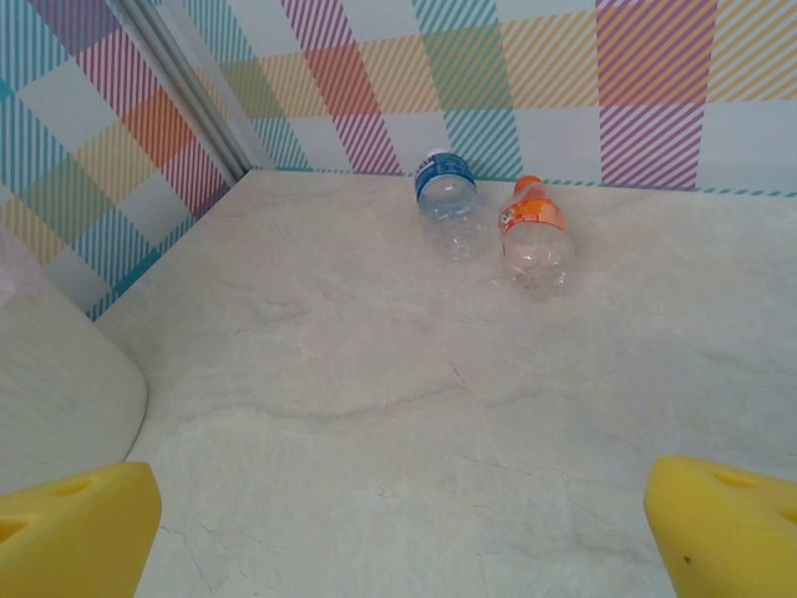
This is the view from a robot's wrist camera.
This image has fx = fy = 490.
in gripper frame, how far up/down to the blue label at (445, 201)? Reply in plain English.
The up/down move of the end effector in its own frame that lines it up with the blue label at (445, 201) is 5.9 cm down.
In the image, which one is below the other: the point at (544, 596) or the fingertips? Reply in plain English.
The point at (544, 596) appears below the fingertips in the image.
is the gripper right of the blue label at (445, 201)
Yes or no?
no
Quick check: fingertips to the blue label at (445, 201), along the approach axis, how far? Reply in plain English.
Measured along the approach axis, the fingertips are short of the blue label at (445, 201) by 43.1 cm.
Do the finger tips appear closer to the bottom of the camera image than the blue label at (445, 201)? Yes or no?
Yes.
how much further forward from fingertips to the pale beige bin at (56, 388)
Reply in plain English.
Depth-wise, along the approach, the pale beige bin at (56, 388) lies in front of the fingers by 26.5 cm.
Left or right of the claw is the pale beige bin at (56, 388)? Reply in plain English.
The pale beige bin at (56, 388) is positioned to the gripper's left.
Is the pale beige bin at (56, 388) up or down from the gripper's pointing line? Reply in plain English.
To aim directly at the pale beige bin at (56, 388), the end effector must shift, in its own frame, down.
